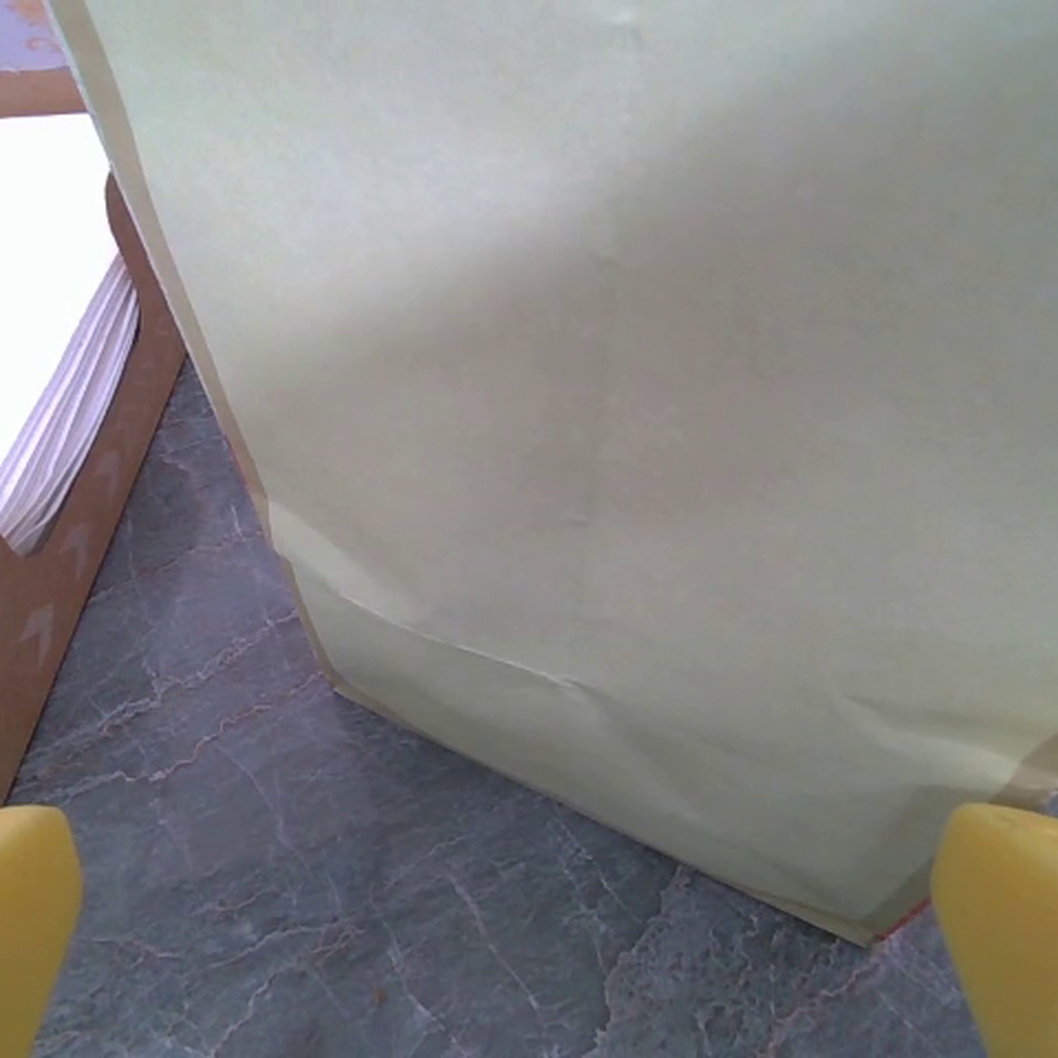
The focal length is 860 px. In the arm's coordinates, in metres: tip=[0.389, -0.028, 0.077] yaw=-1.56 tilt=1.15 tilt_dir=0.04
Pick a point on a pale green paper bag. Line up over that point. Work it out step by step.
Pale green paper bag: pixel (668, 397)
Where the gripper would land: (527, 981)
Gap right in the picture ≈ 0.017 m
Gap up in the picture ≈ 0.025 m
Picture right, in the arm's axes = (cos(yaw), sin(yaw)) = (cos(-1.56), sin(-1.56)) = (0.011, -1.000)
Picture up, in the arm's axes = (-sin(yaw), cos(yaw)) = (1.000, 0.011)
Move = gap right · picture right + gap up · picture up = 0.017 · (0.011, -1.000) + 0.025 · (1.000, 0.011) = (0.025, -0.017) m
Goal = tip + move = (0.389, -0.028) + (0.025, -0.017) = (0.414, -0.045) m
Distance to move = √(0.025² + (-0.017)²) = 0.030 m
Lined up already (within 0.02 m)? 0.030 ≥ 0.02, so no
